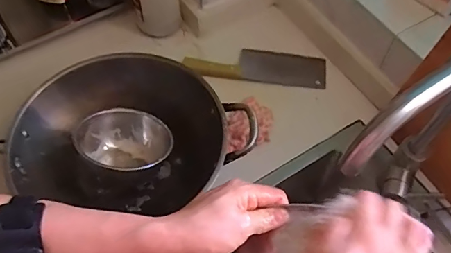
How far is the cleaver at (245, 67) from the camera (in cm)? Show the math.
Endpoints: (183, 58), (326, 74)
Real span ≈ 27.7 cm
Span in pixels = √((326 − 183)² + (74 − 58)²) = 144 px
Focal length ≈ 430 px
Distance = focal length × real span ÷ span in pixels = 430 × 27.7 ÷ 144 = 82.7 cm
